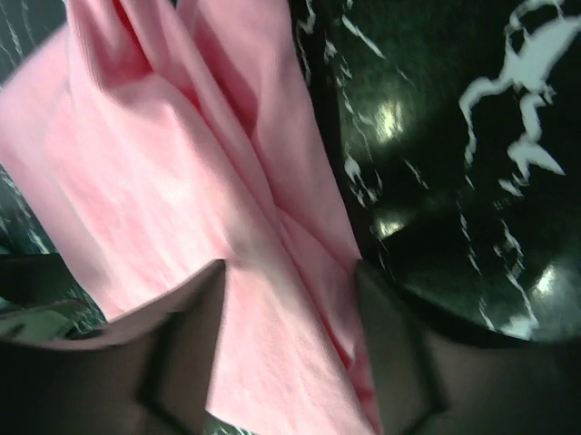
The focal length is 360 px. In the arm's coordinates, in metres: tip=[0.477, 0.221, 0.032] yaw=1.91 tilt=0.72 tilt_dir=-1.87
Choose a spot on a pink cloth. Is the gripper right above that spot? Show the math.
Pink cloth: pixel (162, 149)
Where the gripper would land: (289, 267)
Error right in the image ≈ -0.040 m
Error up in the image ≈ 0.049 m
Image right, in the arm's axes = (cos(yaw), sin(yaw)) = (cos(1.91), sin(1.91)) = (-0.333, 0.943)
Image up, in the arm's axes = (-sin(yaw), cos(yaw)) = (-0.943, -0.333)
Move = error right × image right + error up × image up = -0.040 × (-0.333, 0.943) + 0.049 × (-0.943, -0.333) = (-0.033, -0.054) m
Goal = tip + move = (0.477, 0.221) + (-0.033, -0.054) = (0.444, 0.167) m
Length of the move = √((-0.033)² + (-0.054)²) = 0.063 m
Lined up (within 0.02 m)? 0.063 ≥ 0.02, so no
